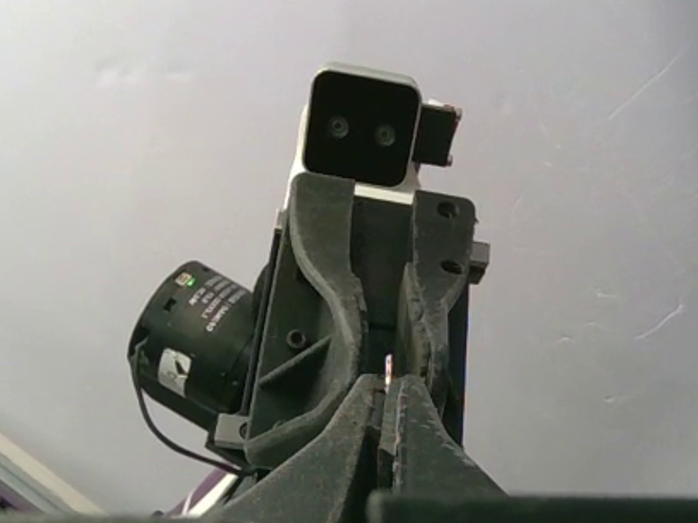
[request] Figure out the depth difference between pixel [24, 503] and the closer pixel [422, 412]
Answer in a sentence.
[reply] Relative to pixel [422, 412], pixel [24, 503] is further back by 65.3 cm.
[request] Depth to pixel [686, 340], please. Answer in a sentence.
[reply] The depth of pixel [686, 340] is 73.6 cm.
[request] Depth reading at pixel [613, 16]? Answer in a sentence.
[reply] From the lens, pixel [613, 16] is about 70.4 cm away.
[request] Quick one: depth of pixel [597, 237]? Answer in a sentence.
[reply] From where the picture was taken, pixel [597, 237] is about 73.2 cm away.
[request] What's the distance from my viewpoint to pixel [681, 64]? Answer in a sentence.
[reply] Along the camera's viewing axis, pixel [681, 64] is 70.4 cm out.
